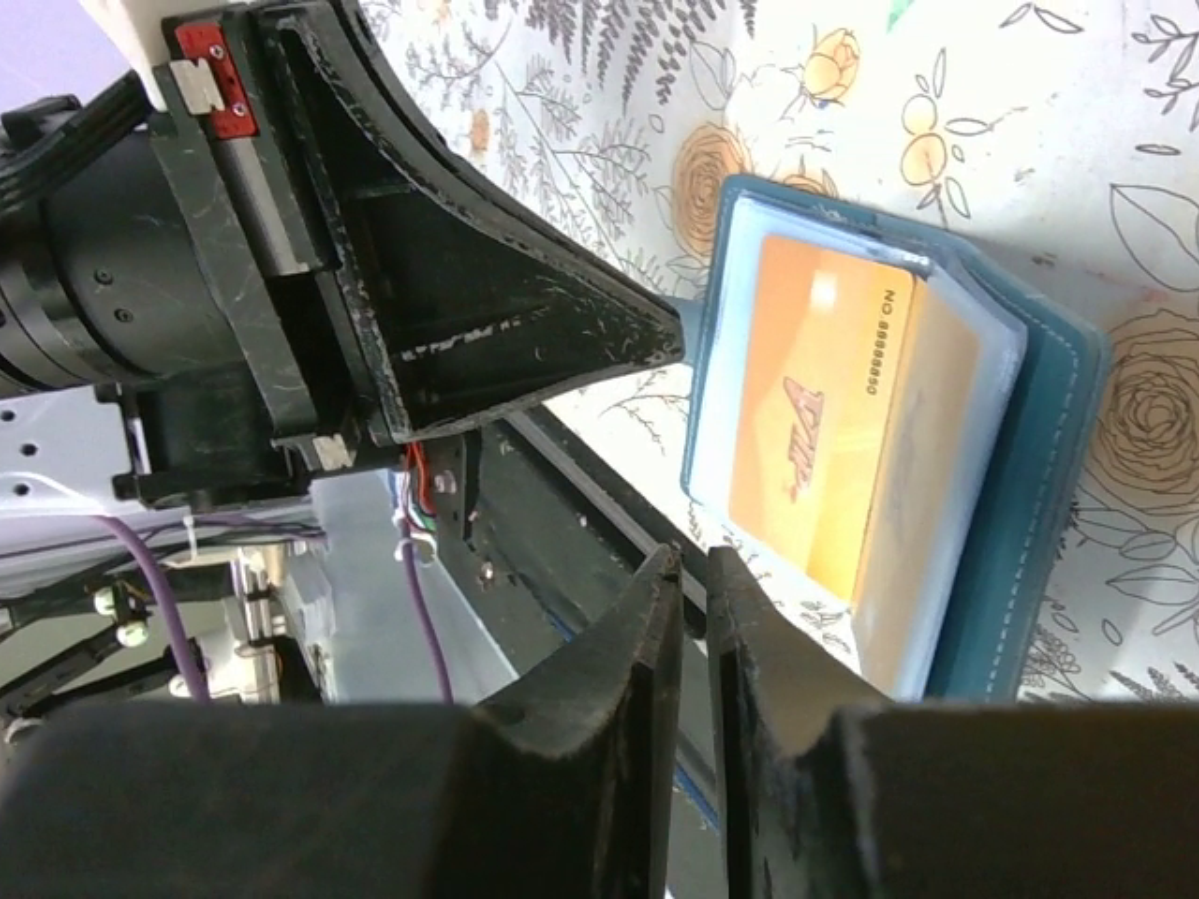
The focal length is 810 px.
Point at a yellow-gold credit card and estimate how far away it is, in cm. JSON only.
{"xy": [832, 304], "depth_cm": 19.9}
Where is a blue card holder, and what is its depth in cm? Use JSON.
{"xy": [1046, 426], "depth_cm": 14.1}
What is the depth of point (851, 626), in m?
0.211
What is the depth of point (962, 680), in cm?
16.3
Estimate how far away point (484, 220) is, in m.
0.193
